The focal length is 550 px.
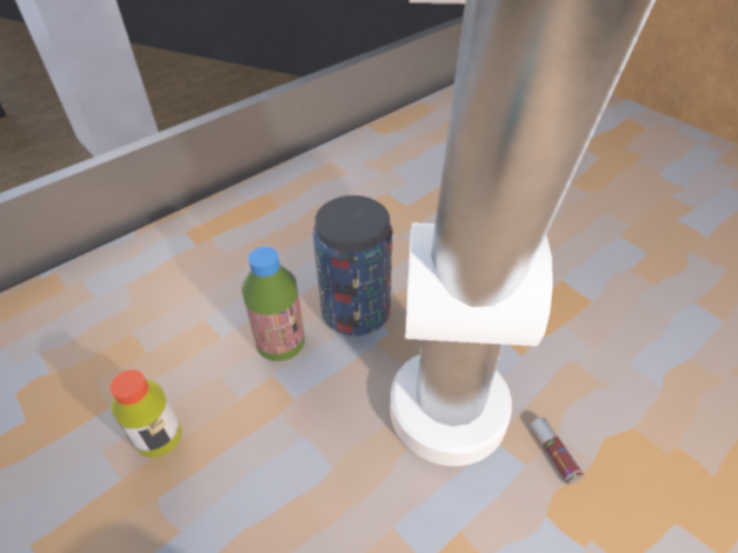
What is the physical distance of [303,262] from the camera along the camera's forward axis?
0.739 m

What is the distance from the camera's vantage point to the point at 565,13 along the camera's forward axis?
0.621 ft

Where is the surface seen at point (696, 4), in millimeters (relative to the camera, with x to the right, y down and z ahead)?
(522, -435, 878)

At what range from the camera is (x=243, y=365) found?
2.049ft

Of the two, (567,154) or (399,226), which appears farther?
(399,226)

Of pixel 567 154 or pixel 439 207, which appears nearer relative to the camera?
pixel 567 154

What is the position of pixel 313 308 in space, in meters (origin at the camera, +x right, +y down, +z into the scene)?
(-0.069, 0.040, 0.683)

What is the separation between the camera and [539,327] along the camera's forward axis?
40.0cm

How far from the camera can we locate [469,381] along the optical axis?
0.476m

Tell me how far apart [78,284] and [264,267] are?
32.9cm

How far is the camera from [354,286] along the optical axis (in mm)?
583

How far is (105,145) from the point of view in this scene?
2395 mm

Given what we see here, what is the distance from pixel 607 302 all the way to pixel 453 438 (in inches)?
11.73

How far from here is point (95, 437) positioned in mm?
564

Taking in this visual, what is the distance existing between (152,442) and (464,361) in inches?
12.24

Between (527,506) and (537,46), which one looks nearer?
(537,46)

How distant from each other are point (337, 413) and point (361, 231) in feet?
0.639
